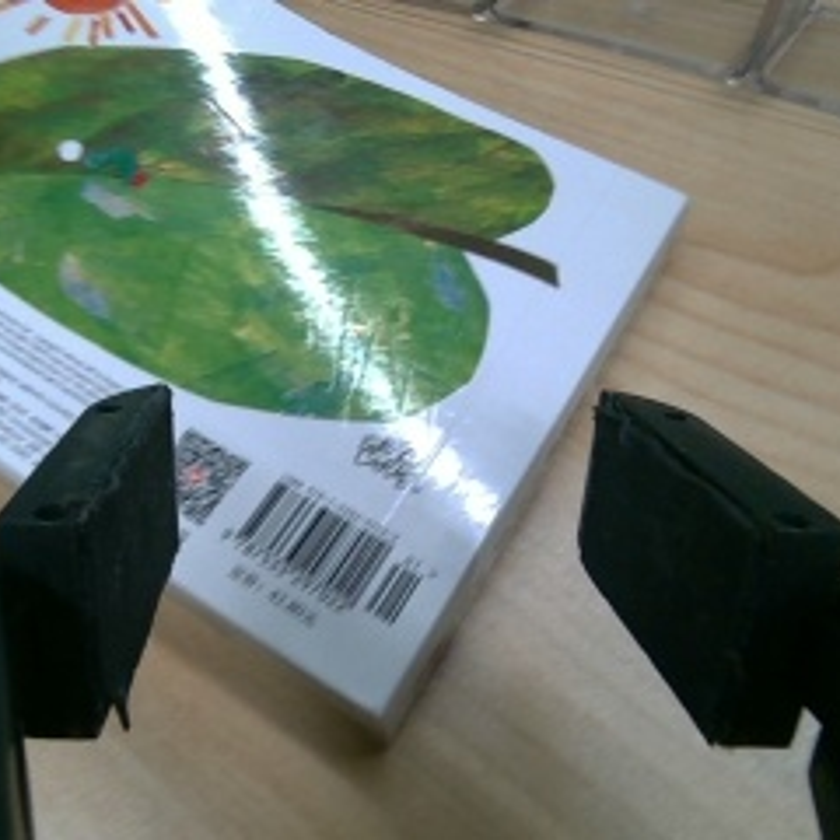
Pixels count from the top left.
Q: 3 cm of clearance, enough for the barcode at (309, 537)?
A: Yes
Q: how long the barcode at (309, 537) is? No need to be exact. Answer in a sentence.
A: My estimate is 2 cm.
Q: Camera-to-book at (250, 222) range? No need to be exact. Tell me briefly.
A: Around 16 cm.
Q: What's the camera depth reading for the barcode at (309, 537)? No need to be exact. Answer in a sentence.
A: It's roughly 13 cm from the lens.
